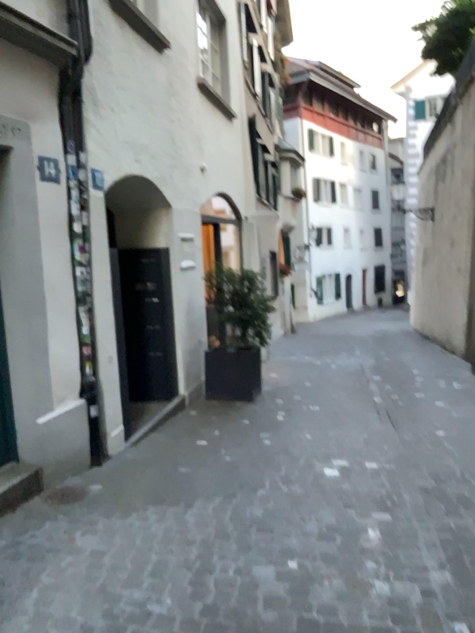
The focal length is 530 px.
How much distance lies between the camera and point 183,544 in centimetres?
281

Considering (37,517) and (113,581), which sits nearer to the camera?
(113,581)

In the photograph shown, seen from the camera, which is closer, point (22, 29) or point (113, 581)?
point (113, 581)

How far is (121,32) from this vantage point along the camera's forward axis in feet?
15.7

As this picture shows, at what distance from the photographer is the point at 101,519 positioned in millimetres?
3104

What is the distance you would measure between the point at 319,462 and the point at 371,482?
516mm

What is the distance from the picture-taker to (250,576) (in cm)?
250

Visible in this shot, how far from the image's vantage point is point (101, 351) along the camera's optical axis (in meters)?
4.22

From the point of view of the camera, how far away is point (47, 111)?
3529mm

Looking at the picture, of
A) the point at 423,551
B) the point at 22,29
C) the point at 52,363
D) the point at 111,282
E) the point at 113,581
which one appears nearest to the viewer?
the point at 113,581

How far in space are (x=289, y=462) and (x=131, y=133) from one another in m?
3.18

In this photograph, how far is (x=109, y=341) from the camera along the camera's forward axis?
4.31 m

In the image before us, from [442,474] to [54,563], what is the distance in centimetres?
268

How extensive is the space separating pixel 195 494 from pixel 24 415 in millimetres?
1232

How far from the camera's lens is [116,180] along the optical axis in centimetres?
448

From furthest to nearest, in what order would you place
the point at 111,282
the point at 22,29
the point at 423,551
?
the point at 111,282, the point at 22,29, the point at 423,551

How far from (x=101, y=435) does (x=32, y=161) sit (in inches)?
82.4

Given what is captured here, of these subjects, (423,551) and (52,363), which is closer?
(423,551)

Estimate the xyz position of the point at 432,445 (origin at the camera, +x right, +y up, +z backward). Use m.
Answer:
(1.67, -1.15, -4.52)

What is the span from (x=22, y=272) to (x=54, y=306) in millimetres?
361

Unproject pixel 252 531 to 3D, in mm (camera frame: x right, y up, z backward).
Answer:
(88, -1237, -2957)

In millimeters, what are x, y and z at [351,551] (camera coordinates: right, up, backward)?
(592, -1248, -2740)

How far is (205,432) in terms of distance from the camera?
4965 millimetres
